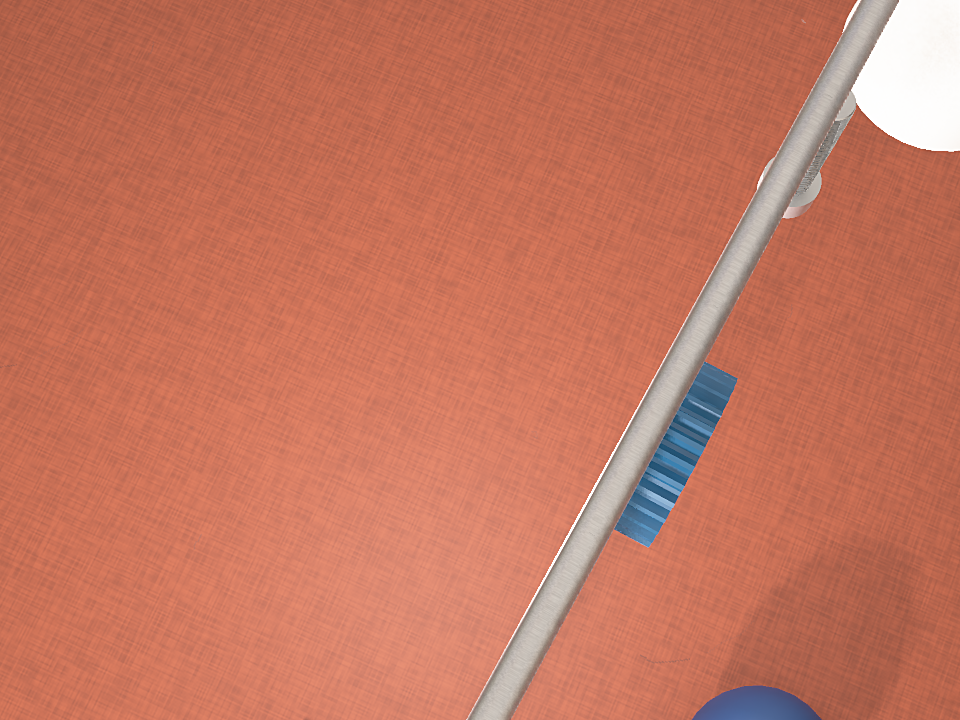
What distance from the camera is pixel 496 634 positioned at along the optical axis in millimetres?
765

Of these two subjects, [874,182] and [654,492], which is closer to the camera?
[654,492]

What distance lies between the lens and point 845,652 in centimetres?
76.5

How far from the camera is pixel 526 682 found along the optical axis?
0.34 meters

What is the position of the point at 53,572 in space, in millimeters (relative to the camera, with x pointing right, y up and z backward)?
(-215, -107, -771)

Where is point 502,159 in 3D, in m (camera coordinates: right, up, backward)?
(0.012, 0.109, -0.832)

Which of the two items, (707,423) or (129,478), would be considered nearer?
(707,423)

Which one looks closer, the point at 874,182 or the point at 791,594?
the point at 791,594

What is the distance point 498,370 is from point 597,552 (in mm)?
453

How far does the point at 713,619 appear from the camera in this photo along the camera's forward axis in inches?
30.27

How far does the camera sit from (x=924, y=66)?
0.51 m

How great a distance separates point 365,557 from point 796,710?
22.5 centimetres

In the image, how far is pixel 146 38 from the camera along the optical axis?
2.782ft

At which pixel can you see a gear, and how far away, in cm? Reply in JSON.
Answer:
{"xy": [677, 455], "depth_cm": 37.0}

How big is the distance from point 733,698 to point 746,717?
1.5 centimetres

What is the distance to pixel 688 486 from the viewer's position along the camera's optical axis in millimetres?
786

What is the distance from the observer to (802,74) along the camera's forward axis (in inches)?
33.36

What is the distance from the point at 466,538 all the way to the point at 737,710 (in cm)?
16.3
